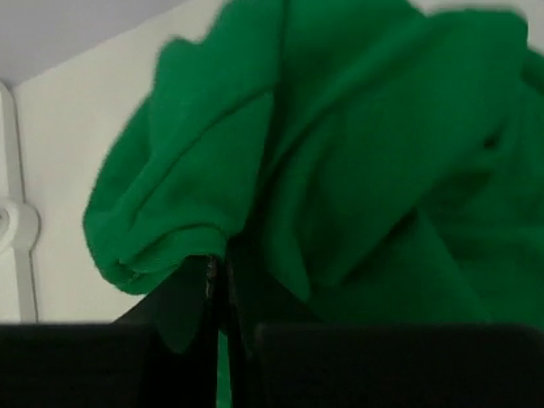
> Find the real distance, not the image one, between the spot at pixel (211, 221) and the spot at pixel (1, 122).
48.1 cm
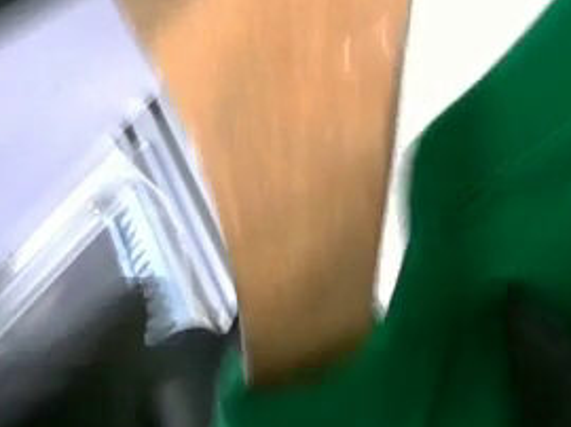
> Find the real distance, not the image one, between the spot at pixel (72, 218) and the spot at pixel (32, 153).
6.2 cm
